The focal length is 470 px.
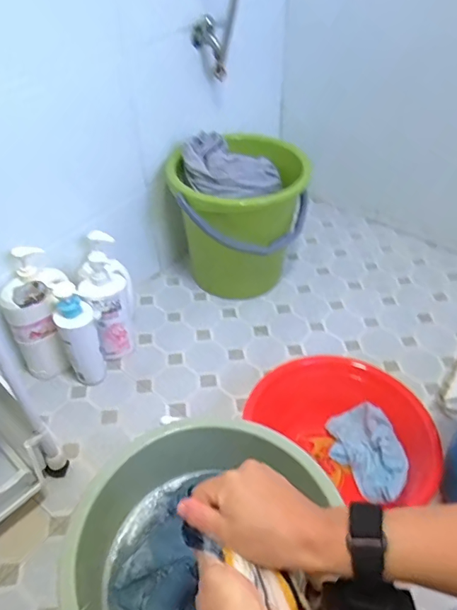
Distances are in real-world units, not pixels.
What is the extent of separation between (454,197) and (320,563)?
1.578 meters

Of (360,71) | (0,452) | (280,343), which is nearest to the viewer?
(0,452)

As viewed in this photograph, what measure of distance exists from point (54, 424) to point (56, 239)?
1.450 ft

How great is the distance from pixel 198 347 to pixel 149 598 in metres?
0.576

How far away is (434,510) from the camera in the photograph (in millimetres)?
345

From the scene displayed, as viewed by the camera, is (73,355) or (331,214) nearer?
(73,355)

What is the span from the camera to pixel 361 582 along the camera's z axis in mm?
356

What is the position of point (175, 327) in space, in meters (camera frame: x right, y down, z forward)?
(-0.130, 0.056, 1.145)

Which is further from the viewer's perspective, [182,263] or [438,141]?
[438,141]

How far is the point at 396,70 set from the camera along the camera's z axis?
1.377m

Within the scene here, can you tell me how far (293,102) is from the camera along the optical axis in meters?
1.718

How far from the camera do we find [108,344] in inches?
40.14

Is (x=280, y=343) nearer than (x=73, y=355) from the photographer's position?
No

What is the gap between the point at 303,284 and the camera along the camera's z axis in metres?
1.254

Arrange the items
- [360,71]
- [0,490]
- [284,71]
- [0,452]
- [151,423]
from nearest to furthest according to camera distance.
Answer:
[0,490] < [0,452] < [151,423] < [360,71] < [284,71]

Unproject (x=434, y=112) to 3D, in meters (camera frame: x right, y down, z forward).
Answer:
(0.612, -0.570, 1.401)

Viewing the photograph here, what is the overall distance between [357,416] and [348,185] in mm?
1171

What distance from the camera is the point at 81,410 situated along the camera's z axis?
978 mm

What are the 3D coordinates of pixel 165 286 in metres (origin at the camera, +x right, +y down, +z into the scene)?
(-0.165, -0.050, 1.247)

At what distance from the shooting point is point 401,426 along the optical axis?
2.837 feet

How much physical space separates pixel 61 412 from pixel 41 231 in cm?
42.8

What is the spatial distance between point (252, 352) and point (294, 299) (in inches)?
8.29

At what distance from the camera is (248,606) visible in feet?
1.039
